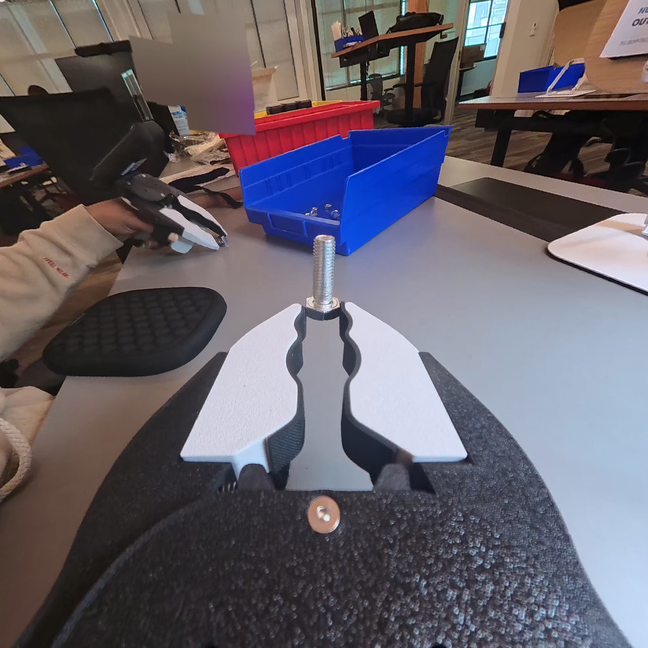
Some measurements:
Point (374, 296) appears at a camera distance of 0.301 meters.
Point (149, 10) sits 4.582 meters from the camera.
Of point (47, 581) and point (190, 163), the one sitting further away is point (190, 163).
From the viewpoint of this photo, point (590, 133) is 1.295 meters away.
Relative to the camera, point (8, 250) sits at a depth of 0.349 meters.
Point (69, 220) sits 0.384 meters from the camera.
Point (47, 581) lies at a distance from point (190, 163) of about 1.200 meters.
